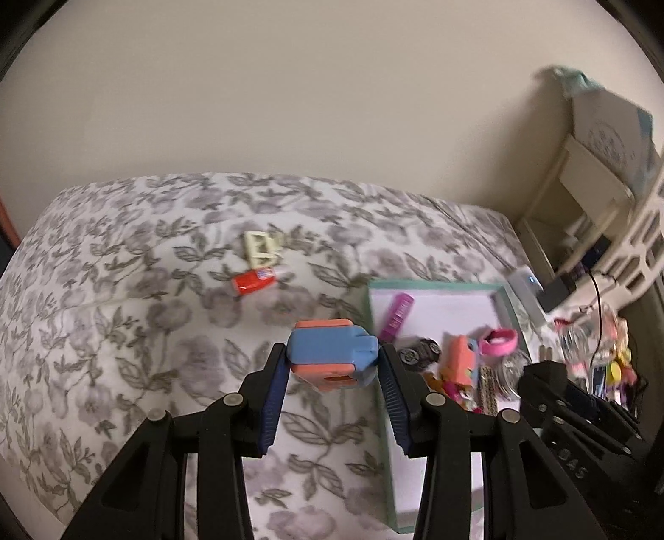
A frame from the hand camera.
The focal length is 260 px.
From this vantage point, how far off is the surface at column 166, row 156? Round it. 0.46 m
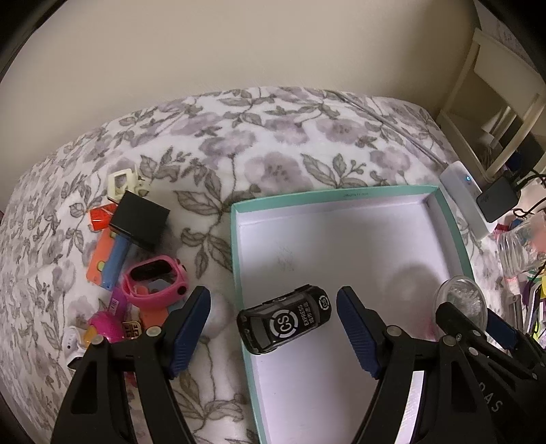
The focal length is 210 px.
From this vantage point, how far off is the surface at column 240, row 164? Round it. 0.22 m
